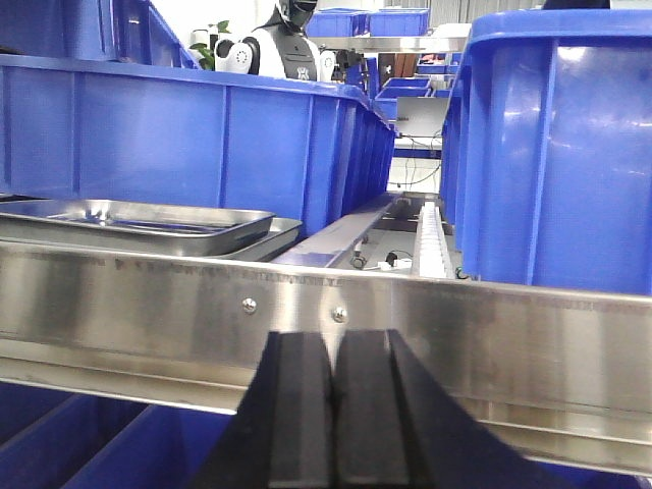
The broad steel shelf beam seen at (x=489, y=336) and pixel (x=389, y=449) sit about 21.7 centimetres from each other.
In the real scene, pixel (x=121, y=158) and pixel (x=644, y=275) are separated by 54.2 centimetres, point to point.
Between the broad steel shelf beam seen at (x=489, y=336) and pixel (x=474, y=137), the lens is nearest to the broad steel shelf beam seen at (x=489, y=336).
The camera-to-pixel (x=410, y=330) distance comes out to 28.5 centimetres.
